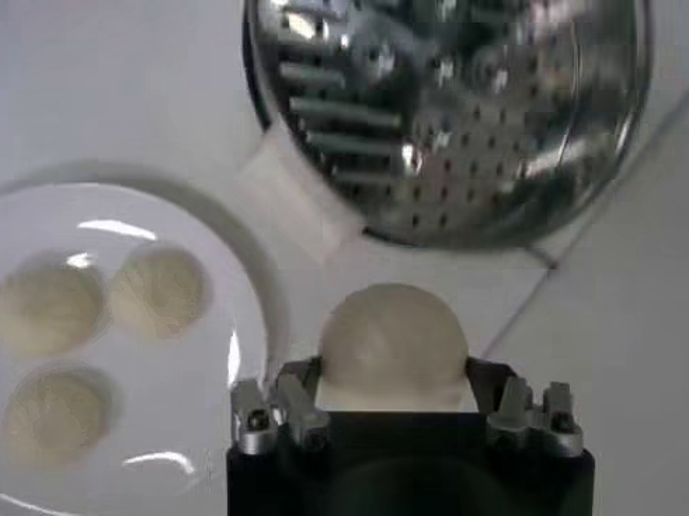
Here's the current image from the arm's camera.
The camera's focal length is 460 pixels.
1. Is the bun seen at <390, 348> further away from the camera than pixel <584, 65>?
No.
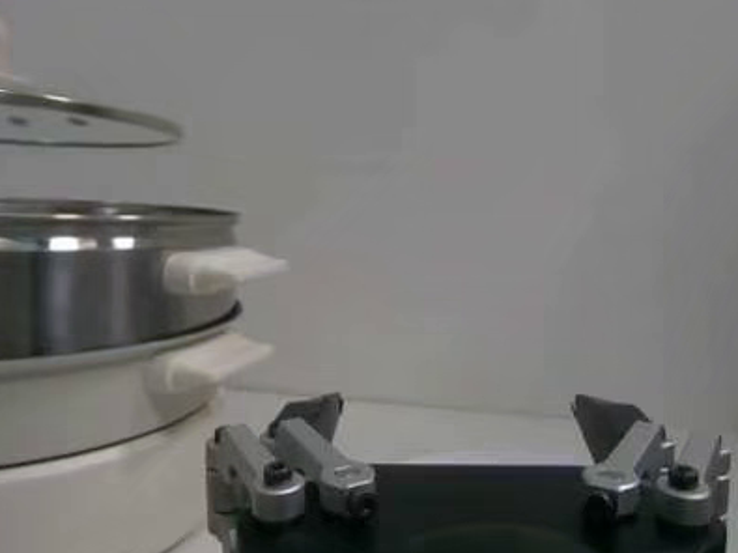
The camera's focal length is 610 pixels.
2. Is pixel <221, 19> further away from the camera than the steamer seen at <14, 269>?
Yes.
